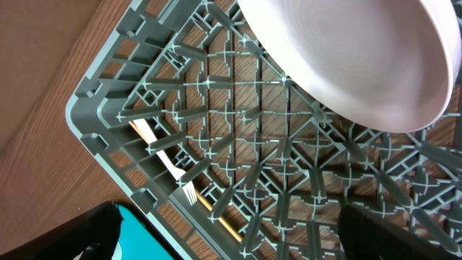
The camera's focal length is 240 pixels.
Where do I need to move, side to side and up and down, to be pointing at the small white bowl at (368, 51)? Translate 10.6cm to the right and 5.1cm up.
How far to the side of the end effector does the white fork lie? That's 5.6cm to the left.
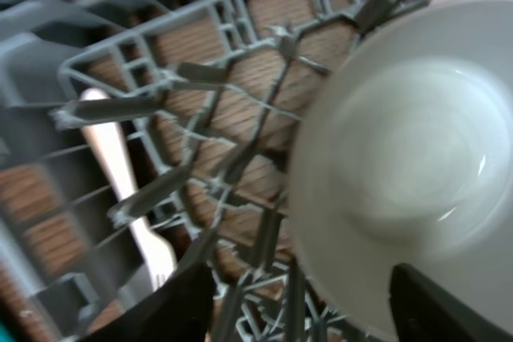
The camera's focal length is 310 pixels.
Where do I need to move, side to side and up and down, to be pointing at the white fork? Translate 13.2cm to the left and 0.7cm up.
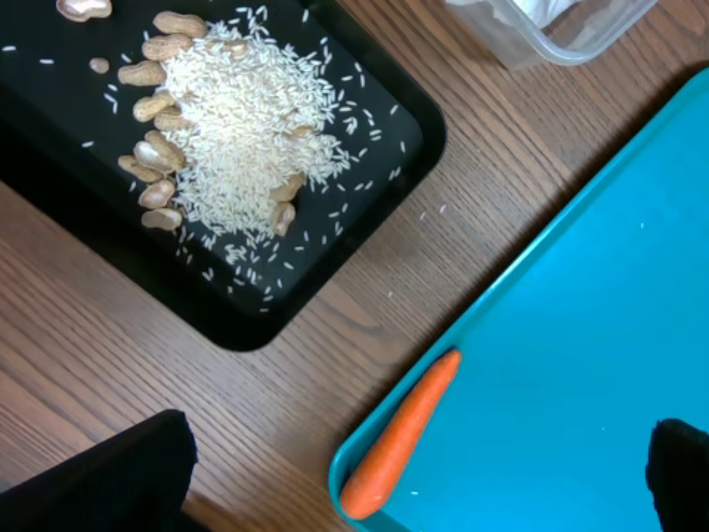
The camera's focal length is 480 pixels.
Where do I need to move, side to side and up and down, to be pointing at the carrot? Translate 3.3cm to the left and 19.9cm down.
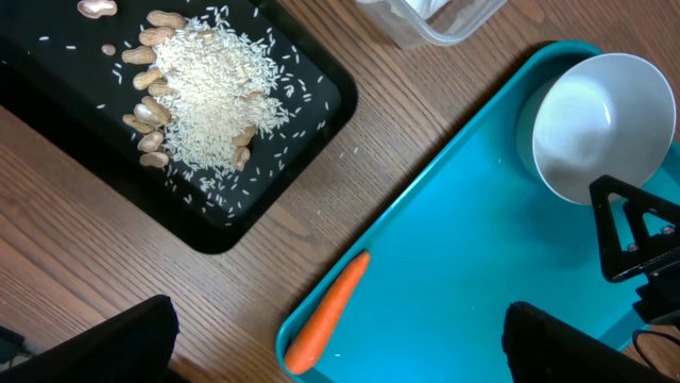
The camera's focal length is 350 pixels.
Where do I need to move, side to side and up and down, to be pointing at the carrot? Translate 3.3cm to the left and 20.2cm down.
